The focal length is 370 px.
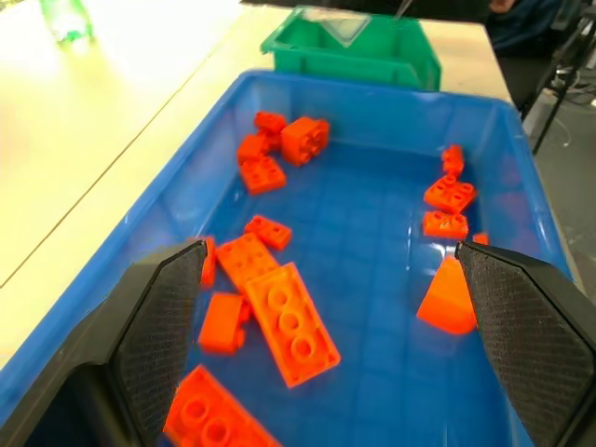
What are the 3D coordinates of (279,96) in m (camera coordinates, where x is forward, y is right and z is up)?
(0.334, -0.015, 0.117)

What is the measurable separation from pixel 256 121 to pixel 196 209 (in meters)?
0.121

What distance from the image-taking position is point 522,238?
213 mm

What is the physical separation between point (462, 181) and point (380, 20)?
0.696ft

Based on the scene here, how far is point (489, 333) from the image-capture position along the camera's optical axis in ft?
0.278

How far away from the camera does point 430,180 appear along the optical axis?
1.017ft

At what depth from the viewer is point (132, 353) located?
0.198ft

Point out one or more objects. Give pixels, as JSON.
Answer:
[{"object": "green bin", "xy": [354, 48]}]

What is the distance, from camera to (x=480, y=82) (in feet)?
1.505

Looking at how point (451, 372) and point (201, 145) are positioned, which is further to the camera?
point (201, 145)

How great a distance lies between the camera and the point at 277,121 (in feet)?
1.091

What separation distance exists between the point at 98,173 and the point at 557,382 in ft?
1.132

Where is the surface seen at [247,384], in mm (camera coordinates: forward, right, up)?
(195, -26, -85)

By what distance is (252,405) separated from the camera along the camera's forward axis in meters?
0.189

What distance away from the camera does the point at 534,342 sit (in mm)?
69

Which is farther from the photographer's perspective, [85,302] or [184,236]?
[184,236]

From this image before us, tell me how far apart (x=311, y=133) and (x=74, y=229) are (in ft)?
0.661

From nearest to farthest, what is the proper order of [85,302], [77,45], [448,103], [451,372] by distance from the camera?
[85,302]
[451,372]
[448,103]
[77,45]
